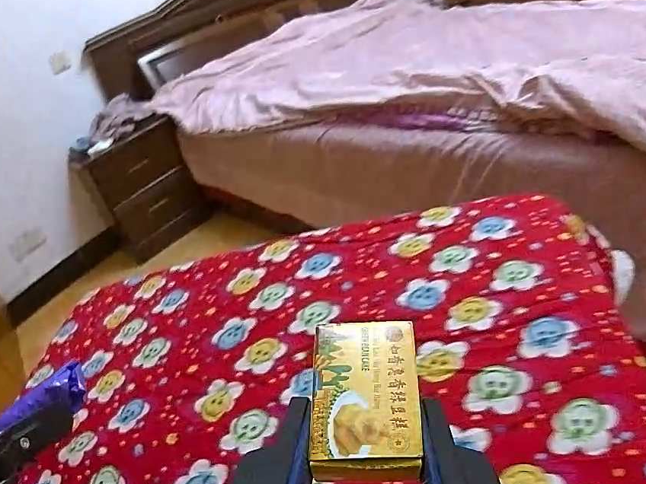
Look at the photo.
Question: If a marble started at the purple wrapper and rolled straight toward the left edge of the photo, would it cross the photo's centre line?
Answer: no

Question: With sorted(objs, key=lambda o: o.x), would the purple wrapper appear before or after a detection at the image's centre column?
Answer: before

